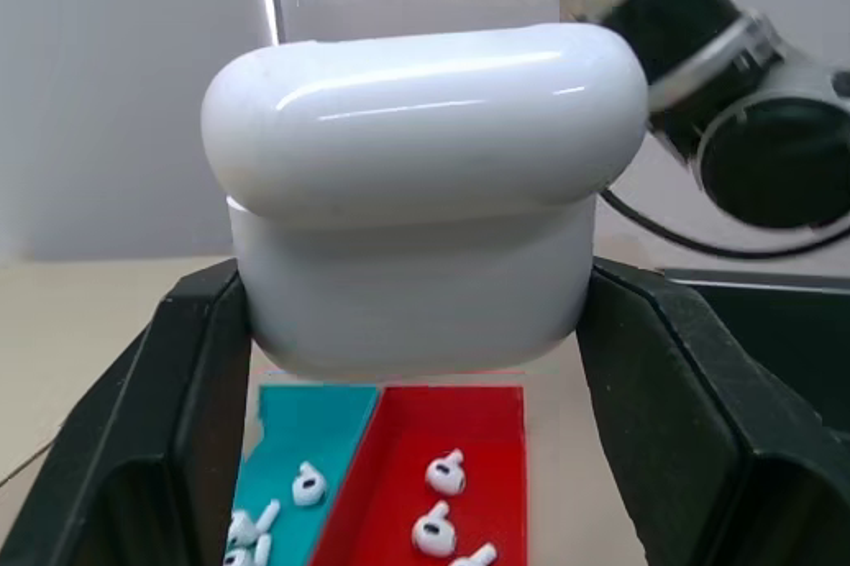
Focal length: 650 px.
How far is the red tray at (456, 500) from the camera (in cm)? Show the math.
True span ~ 7.9 cm
Opposite edges: (338, 500), (525, 500)
Span in pixels = 525 - 338 = 187 px
Distance = focal length * true span / span in pixels = 650 * 7.9 / 187 = 27.5 cm
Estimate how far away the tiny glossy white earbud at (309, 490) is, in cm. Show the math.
True span ~ 2.0 cm
Opposite edges: (309, 463), (309, 506)
Span in pixels = 506 - 463 = 43 px
Distance = focal length * true span / span in pixels = 650 * 2.0 / 43 = 30.2 cm
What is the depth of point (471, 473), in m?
0.29
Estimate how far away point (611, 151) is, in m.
0.07
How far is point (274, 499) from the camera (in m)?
0.29
